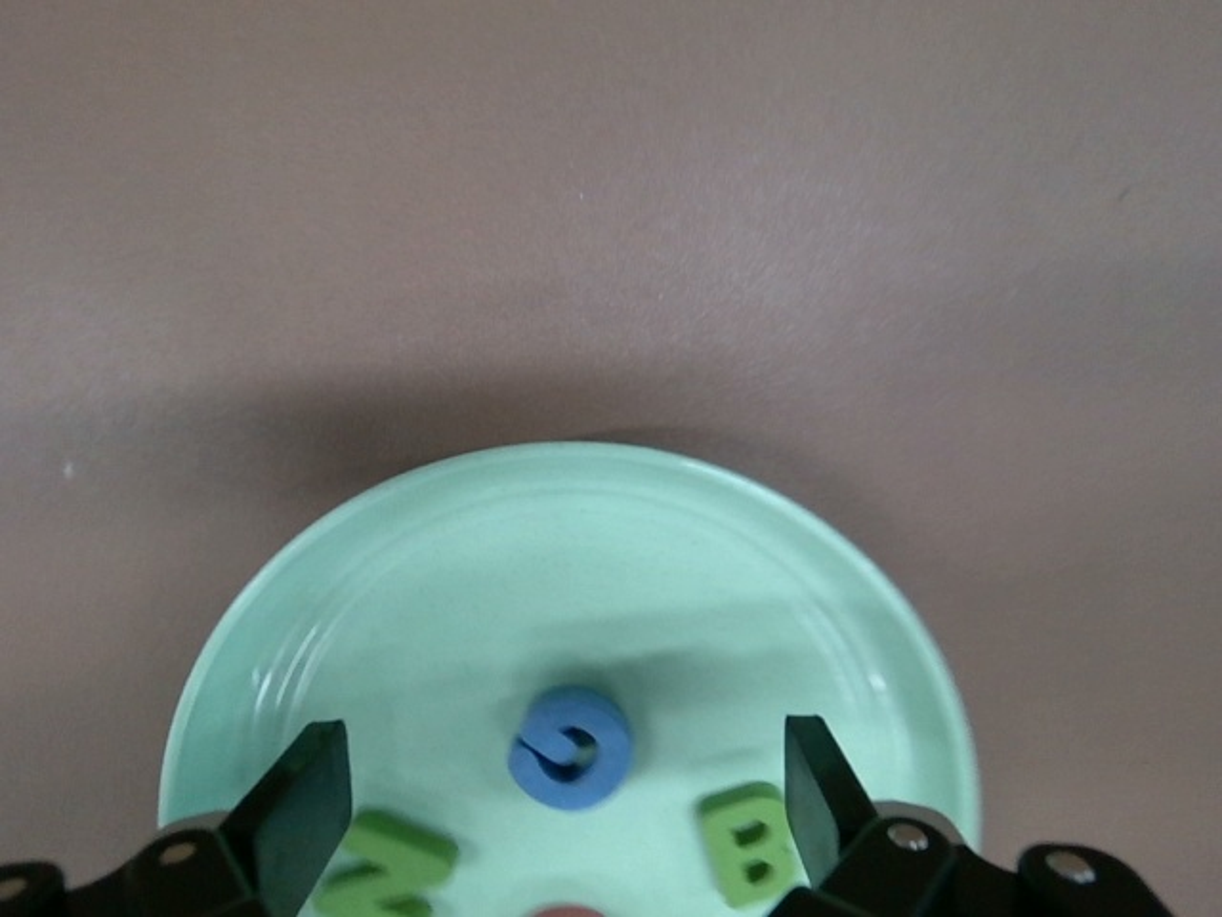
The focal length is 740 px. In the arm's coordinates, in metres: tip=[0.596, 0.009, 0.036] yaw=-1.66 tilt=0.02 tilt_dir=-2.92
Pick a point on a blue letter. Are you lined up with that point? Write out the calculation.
Blue letter: at (569, 746)
Spot straight below the gripper: (573, 669)
Error right in the image ≈ -0.001 m
Error up in the image ≈ -0.017 m
Image right, in the arm's axes = (cos(yaw), sin(yaw)) = (cos(-1.66), sin(-1.66)) = (-0.089, -0.996)
Image up, in the arm's axes = (-sin(yaw), cos(yaw)) = (0.996, -0.089)
Move = error right × image right + error up × image up = -0.001 × (-0.089, -0.996) + (-0.017) × (0.996, -0.089) = (-0.017, 0.003) m
Target = tip + move = (0.596, 0.009) + (-0.017, 0.003) = (0.579, 0.012) m
Distance to move = √((-0.017)² + 0.003²) = 0.017 m
Lined up (within 0.02 m)? 0.017 < 0.02, so yes
